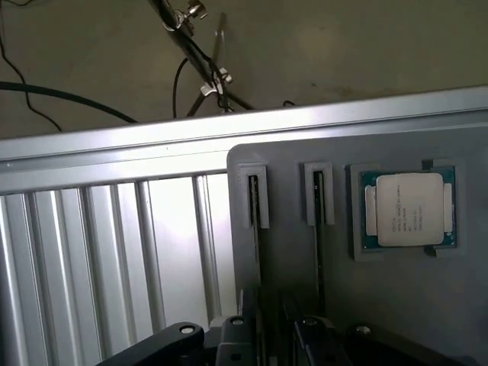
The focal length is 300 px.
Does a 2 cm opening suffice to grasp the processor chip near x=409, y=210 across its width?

No

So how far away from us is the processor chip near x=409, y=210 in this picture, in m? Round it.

Roughly 0.17 m

